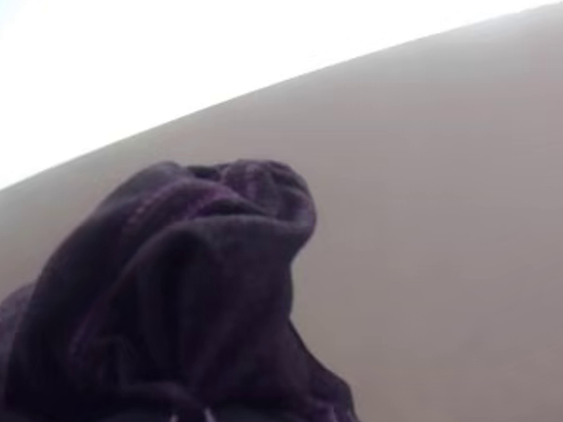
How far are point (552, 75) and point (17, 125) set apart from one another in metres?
0.630

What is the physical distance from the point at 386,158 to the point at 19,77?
403 millimetres

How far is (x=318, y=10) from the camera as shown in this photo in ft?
2.119

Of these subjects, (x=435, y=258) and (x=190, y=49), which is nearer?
(x=435, y=258)

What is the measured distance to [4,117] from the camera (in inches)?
24.03

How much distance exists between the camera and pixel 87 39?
23.18 inches

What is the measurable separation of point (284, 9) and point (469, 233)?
1.126 ft

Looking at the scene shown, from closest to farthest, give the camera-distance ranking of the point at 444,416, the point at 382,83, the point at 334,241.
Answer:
1. the point at 444,416
2. the point at 334,241
3. the point at 382,83

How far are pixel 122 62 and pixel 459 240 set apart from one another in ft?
1.378

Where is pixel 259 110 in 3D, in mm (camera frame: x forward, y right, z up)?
(558, -20, 99)

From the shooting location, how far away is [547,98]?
0.581 metres

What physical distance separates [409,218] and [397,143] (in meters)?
0.081

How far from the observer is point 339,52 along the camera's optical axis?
60.7 cm

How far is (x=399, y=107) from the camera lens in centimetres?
56.4

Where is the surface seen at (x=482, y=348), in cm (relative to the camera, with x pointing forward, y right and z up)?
(44.1, 16.8, -10.8)

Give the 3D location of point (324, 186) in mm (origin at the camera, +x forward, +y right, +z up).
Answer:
(514, 39, 22)

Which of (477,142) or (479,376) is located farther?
(477,142)

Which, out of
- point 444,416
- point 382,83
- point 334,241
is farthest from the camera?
point 382,83

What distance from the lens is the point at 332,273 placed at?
1.547 feet

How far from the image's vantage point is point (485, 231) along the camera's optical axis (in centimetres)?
49.5

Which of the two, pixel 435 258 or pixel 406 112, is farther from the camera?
pixel 406 112

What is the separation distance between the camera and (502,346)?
44.3 centimetres

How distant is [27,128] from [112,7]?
0.187 meters
